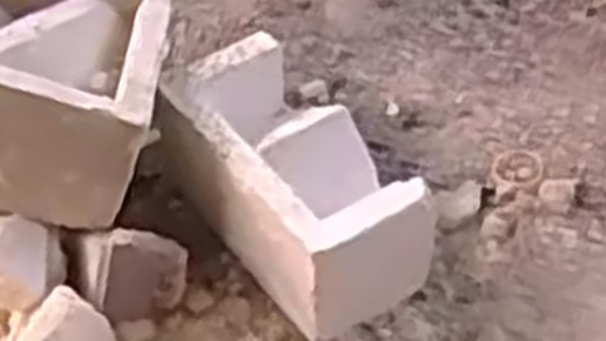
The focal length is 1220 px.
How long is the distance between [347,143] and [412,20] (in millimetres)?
234

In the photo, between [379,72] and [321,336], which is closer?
[321,336]

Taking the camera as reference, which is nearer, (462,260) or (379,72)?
(462,260)

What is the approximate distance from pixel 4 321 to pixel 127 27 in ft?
0.78

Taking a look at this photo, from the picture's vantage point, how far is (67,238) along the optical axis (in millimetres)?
851

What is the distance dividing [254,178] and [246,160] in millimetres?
19

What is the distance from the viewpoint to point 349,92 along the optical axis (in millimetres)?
969

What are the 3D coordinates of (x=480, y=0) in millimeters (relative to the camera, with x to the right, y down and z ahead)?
(153, -146, 1060)

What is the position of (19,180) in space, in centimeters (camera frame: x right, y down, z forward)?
(-18.9, 0.7, 81.2)

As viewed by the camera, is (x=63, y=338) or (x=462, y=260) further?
(x=462, y=260)

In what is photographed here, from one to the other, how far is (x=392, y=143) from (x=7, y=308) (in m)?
0.32

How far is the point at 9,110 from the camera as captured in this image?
778 mm

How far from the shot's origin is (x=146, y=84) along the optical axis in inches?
32.23

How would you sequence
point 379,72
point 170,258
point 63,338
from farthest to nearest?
1. point 379,72
2. point 170,258
3. point 63,338

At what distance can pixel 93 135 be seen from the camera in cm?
78.8

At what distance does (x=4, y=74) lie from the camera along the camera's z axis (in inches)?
30.48

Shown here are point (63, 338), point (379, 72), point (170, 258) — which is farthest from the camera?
point (379, 72)

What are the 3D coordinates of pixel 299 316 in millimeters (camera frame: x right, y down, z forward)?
(-2, 101, 842)

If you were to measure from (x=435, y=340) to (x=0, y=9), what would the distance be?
0.40 m

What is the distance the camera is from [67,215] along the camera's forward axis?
83.2cm

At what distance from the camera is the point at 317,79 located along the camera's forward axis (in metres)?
0.97

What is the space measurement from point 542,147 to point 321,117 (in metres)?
0.18

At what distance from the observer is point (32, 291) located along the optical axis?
0.81 m
